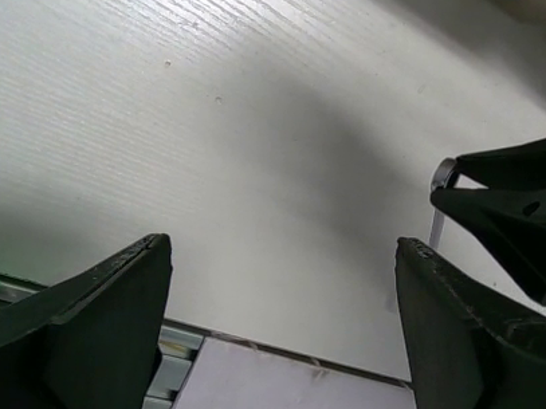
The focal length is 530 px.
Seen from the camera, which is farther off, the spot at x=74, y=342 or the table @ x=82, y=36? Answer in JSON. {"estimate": "table @ x=82, y=36"}
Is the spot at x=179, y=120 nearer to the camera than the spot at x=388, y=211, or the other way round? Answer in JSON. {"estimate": "spot at x=179, y=120"}
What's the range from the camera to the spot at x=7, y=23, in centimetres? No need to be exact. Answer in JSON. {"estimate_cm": 25}
